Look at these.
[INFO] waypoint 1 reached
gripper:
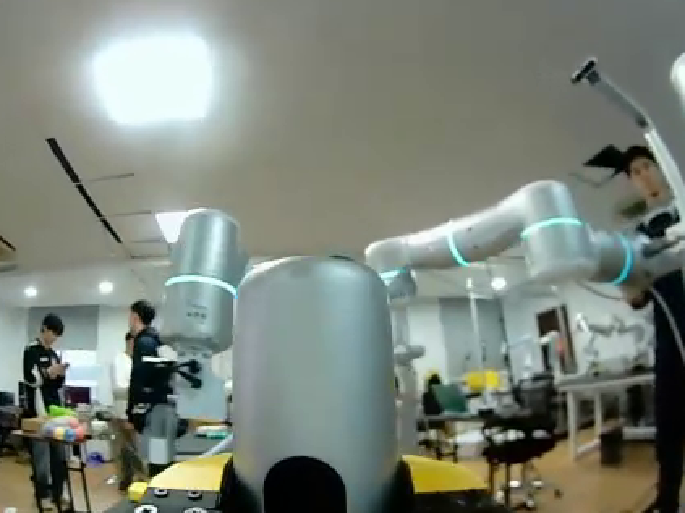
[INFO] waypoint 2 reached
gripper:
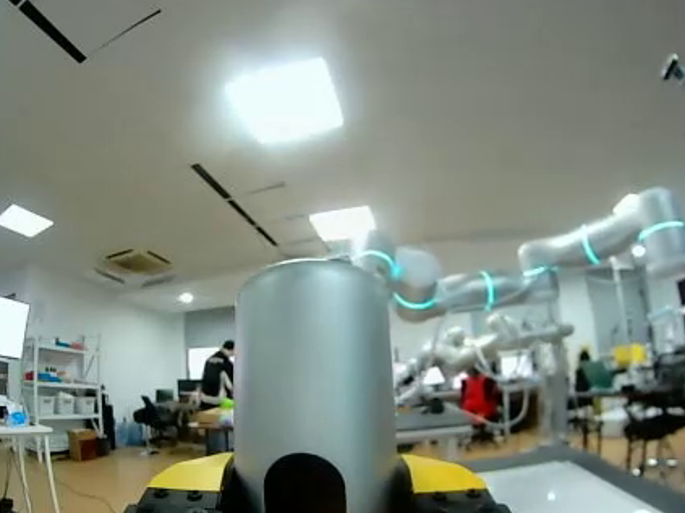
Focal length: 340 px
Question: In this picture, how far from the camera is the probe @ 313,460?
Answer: 0.07 m.

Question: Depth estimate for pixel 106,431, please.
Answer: 3.54 m.

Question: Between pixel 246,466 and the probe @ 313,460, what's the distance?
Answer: 0.02 m.

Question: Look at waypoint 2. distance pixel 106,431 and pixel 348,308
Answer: 5.36 m.

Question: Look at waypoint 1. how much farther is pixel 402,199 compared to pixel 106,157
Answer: 1.20 m.

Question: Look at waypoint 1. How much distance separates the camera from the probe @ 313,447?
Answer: 0.07 m.

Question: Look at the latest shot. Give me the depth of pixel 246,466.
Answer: 0.07 m.

